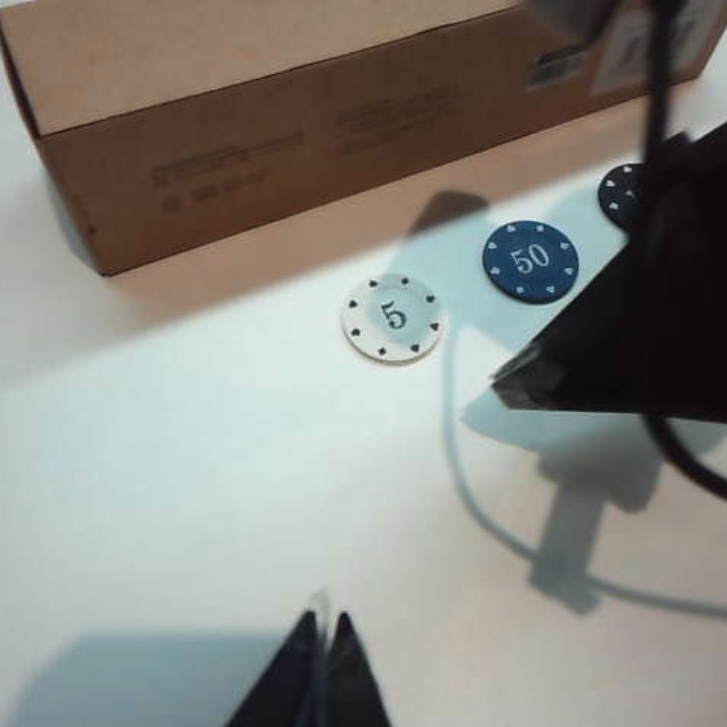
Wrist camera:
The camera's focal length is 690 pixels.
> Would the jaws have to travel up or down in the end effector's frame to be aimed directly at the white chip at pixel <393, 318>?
down
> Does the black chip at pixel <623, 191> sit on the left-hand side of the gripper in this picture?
no
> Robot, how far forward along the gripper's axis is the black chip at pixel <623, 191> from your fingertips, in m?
~0.228 meters
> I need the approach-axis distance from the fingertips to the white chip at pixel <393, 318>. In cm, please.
~16.7 centimeters
